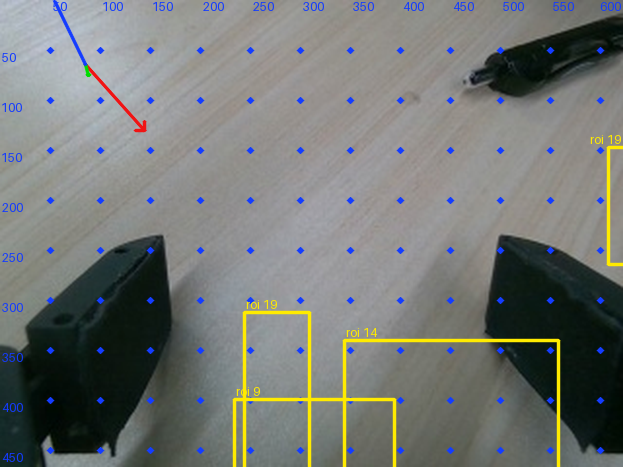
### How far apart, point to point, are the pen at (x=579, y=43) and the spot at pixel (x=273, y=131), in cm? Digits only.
10.7

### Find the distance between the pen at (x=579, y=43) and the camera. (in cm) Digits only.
14.6

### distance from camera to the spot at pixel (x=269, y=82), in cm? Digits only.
14.4

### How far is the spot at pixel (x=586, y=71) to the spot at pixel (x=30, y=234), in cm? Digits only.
18.8

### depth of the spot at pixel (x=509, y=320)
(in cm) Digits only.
8.6

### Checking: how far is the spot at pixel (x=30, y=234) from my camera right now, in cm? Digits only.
11.1

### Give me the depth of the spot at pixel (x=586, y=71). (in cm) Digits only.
15.4

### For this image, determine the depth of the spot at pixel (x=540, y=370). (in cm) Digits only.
7.8

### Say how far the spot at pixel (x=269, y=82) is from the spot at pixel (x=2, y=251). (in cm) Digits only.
9.6

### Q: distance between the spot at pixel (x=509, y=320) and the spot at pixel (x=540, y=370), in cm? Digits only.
1.1

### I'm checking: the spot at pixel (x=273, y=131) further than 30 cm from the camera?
nope

